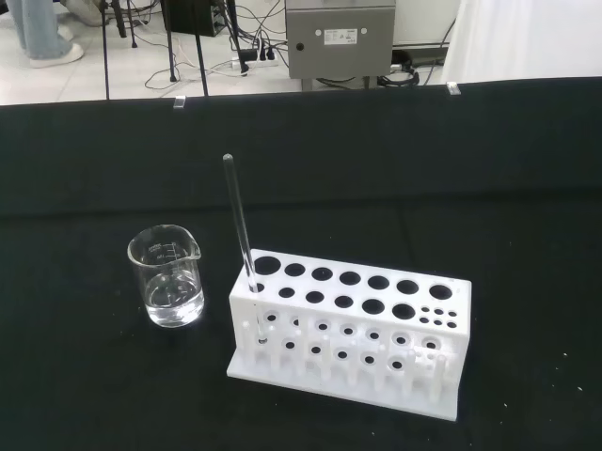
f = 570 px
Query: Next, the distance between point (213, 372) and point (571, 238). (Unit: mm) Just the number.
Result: 480
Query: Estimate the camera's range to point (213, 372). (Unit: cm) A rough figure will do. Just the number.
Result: 60
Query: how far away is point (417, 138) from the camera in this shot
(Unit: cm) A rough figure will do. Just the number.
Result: 93
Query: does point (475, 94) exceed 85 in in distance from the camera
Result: no
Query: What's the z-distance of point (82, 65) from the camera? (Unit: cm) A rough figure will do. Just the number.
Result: 292
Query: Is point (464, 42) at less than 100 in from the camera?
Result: yes
